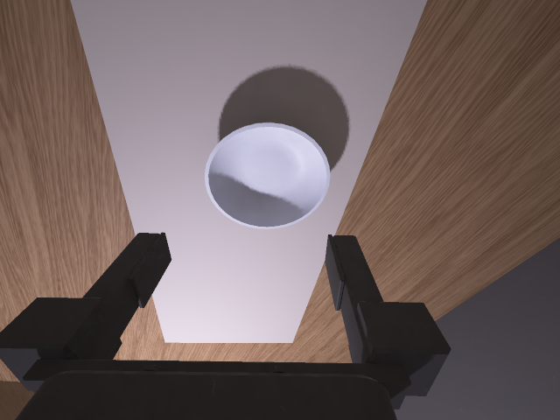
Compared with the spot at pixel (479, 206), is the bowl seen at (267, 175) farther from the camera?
nope

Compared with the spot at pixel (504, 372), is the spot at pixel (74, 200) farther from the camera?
nope

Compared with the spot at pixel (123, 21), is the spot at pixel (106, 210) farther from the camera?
yep

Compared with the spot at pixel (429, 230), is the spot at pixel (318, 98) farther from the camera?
nope

